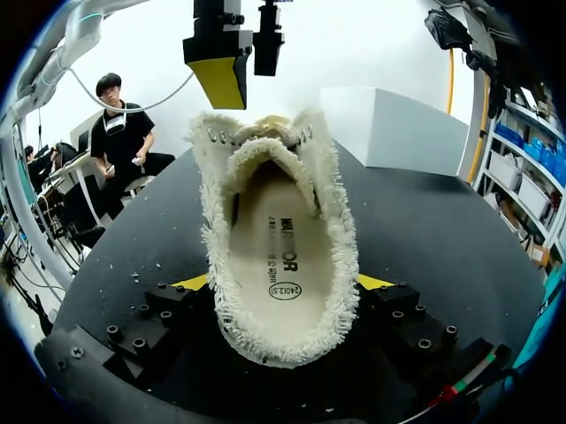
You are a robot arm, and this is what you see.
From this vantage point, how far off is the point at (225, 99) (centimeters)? It's about 8.7cm away.
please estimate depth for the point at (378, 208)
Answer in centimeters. The camera is 19.8cm from the point at (378, 208).
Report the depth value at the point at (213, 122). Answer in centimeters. 11.2cm.
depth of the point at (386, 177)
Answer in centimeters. 26.8cm or so.
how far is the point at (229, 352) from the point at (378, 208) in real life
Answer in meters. Close to 0.201m.
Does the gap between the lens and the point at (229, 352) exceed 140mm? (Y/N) N
